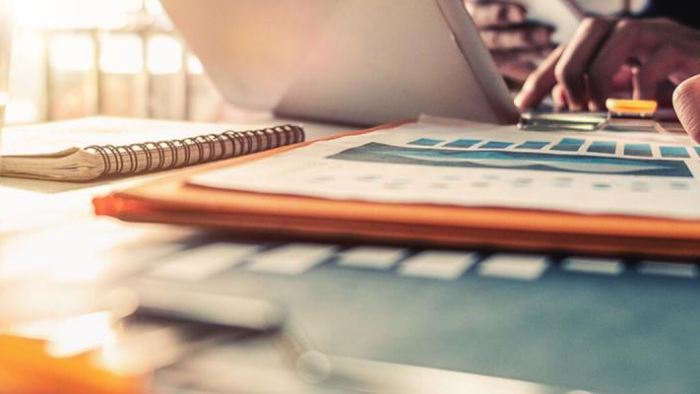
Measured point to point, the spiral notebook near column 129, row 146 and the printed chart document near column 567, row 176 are 21 centimetres apart.
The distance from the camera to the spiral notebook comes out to 49 centimetres.
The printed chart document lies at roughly 41 centimetres from the camera.
